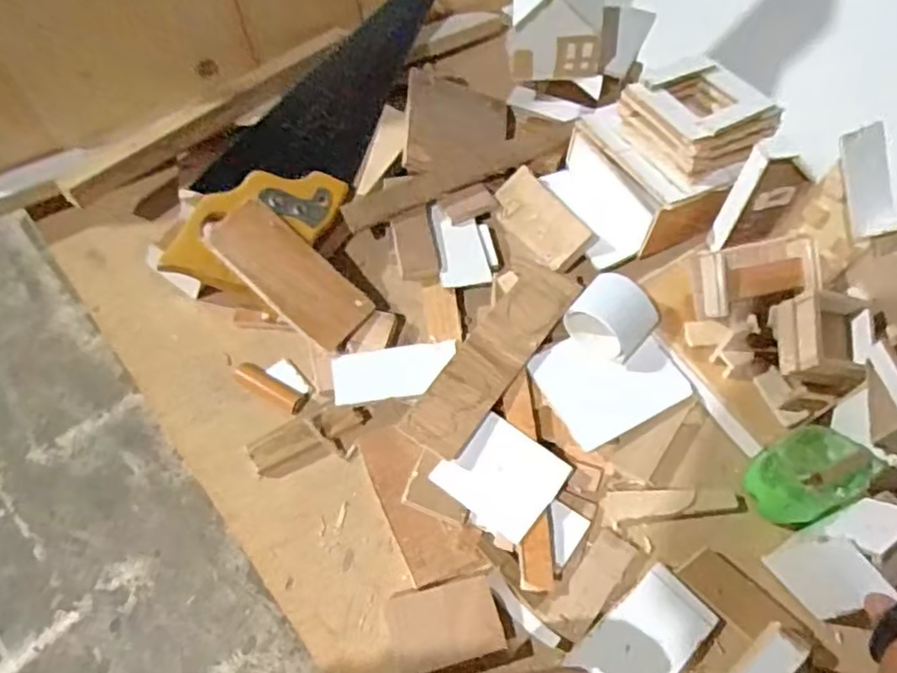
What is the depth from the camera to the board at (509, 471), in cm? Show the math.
Opposite edges: (439, 462), (527, 533)
Actual size across the view ≈ 8.5 cm
Size in the image = √((527 - 439)² + (533 - 462)²) = 113 px
Focal length ≈ 630 px
Depth = focal length × actual size / size in the image = 630 × 8.5 / 113 = 47.4 cm
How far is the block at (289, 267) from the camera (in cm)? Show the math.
Opposite edges: (223, 218), (353, 334)
Actual size across the view ≈ 14.2 cm
Size in the image = √((353 - 223)² + (334 - 218)²) = 174 px
Depth = focal length × actual size / size in the image = 630 × 14.2 / 174 = 51.4 cm
